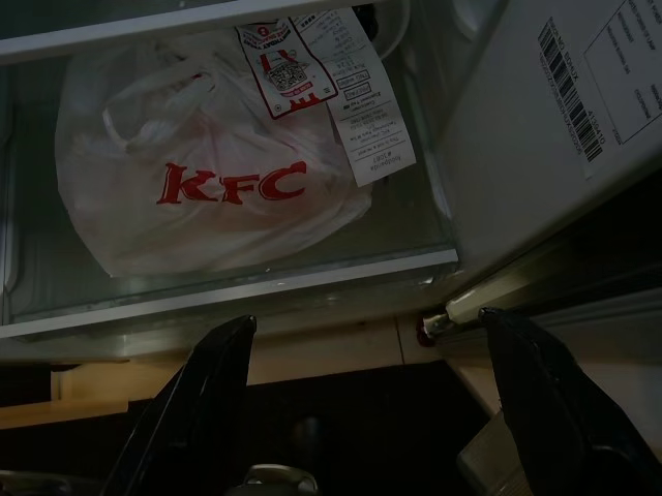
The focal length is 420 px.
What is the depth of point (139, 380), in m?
0.66
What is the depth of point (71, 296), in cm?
39.1
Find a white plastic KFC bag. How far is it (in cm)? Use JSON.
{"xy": [208, 176], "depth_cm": 30.4}
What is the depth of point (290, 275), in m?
0.38
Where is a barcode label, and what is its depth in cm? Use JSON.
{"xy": [580, 83], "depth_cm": 16.0}
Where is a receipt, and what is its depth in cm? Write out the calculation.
Location: (341, 93)
Edges: (328, 104), (389, 81)
Apparent size = √((389 − 328)² + (104 − 81)²) = 65 px
Real size ≈ 5.1 cm
Distance from the camera = focal length × real size ÷ apparent size = 420 × 5.1 ÷ 65 = 33.0 cm
